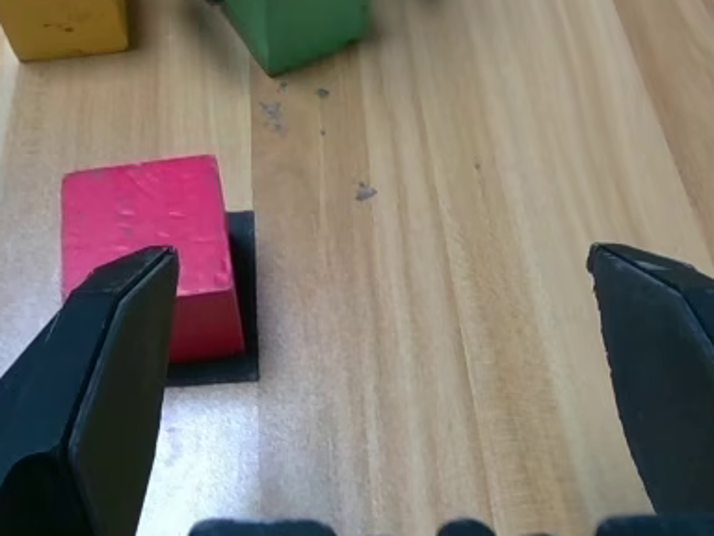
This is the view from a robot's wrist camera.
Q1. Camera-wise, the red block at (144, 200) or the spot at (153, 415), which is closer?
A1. spot at (153, 415)

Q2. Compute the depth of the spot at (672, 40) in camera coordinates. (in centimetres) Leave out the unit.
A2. 27.4

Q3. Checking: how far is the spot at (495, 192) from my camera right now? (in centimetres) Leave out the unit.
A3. 23.4

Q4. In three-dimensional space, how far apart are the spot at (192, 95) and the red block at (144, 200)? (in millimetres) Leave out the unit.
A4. 79

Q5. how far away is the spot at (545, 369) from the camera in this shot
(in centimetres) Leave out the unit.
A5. 20.5

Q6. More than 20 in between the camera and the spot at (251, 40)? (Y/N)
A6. N

